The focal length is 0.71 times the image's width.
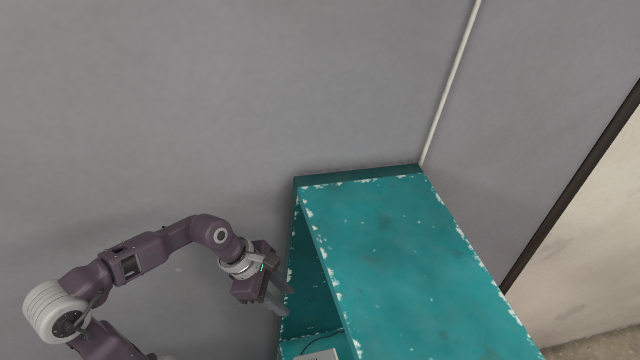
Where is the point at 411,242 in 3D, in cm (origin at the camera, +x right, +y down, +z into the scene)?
(17.4, 11.9, 87.1)

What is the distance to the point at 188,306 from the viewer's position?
1193 mm

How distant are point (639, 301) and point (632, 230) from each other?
844 mm

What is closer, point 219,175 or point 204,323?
point 219,175

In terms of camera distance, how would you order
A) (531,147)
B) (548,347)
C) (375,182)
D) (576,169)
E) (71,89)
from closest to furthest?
1. (71,89)
2. (375,182)
3. (531,147)
4. (576,169)
5. (548,347)

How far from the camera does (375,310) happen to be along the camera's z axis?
2.473ft

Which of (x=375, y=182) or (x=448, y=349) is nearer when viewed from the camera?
(x=448, y=349)

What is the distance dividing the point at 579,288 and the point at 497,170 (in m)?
1.067

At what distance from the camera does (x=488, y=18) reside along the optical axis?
2.747 feet

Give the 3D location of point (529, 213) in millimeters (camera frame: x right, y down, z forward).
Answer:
(623, 100, 1360)

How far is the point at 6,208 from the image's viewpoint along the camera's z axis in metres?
0.824

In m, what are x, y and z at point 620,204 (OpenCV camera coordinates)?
(0.975, 0.079, 1.485)

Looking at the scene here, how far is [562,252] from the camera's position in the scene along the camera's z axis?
5.282 feet

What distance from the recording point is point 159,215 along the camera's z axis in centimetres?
94.2

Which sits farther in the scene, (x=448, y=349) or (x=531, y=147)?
(x=531, y=147)

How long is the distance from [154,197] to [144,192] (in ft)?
0.077

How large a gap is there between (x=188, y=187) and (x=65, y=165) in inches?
8.60

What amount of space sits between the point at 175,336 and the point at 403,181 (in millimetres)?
778

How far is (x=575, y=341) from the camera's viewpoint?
7.860 ft

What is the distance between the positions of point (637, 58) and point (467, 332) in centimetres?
75.7

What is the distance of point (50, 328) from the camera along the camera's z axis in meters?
0.629

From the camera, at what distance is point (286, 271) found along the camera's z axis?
45.37 inches

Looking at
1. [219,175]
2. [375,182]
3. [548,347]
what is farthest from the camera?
[548,347]
